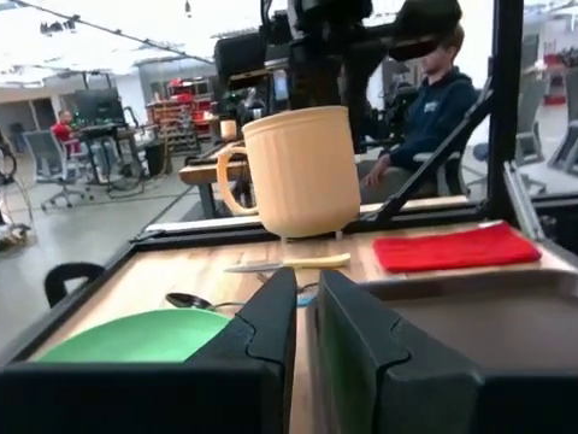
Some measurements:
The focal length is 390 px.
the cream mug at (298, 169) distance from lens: 11 in
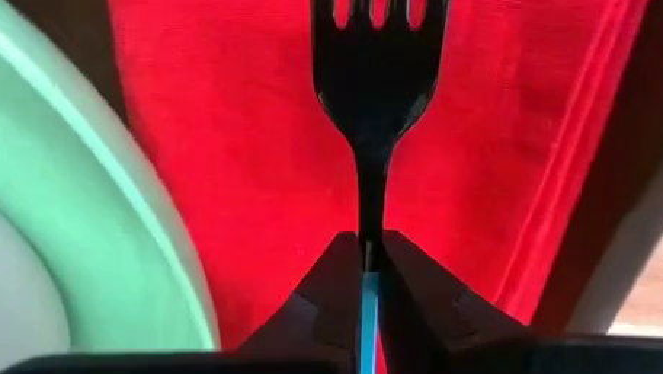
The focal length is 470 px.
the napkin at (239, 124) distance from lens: 5 in
